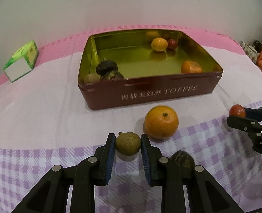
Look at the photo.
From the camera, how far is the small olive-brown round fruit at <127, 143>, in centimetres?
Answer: 10.7 centimetres.
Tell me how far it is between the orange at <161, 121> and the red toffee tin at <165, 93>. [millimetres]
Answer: Best guess: 57 millimetres.
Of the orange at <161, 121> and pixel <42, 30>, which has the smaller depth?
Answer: That would be the orange at <161, 121>.
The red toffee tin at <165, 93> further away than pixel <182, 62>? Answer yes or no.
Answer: No.
